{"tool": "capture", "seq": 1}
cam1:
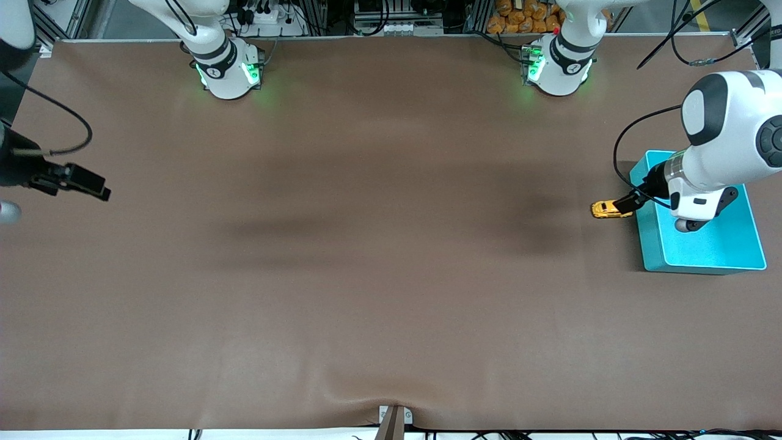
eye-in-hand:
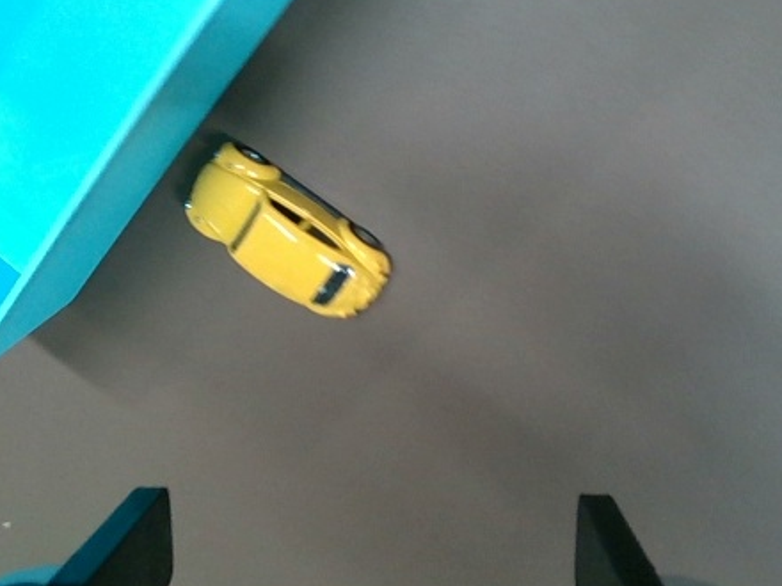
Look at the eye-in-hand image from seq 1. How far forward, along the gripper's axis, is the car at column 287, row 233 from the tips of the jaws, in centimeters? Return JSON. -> {"answer_cm": 17.0}
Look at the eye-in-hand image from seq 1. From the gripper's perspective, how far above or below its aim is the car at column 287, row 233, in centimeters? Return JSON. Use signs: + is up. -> {"up_cm": 6.6}
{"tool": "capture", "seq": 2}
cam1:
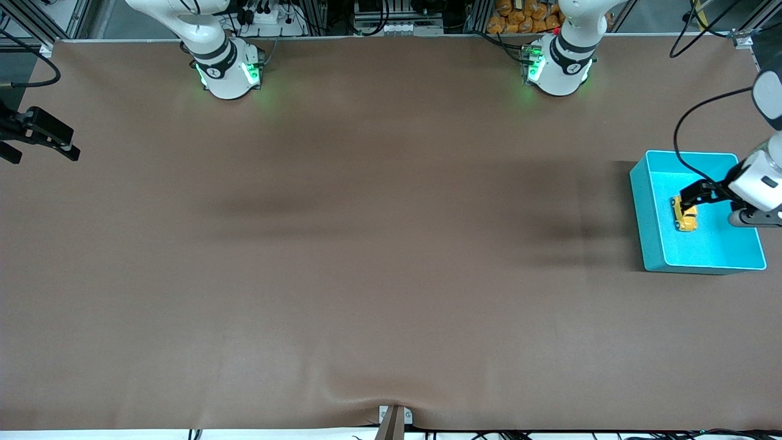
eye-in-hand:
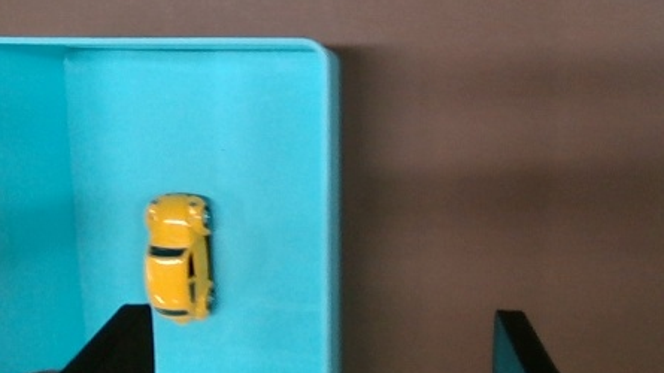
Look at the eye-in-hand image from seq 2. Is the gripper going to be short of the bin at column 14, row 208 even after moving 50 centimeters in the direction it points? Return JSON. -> {"answer": false}
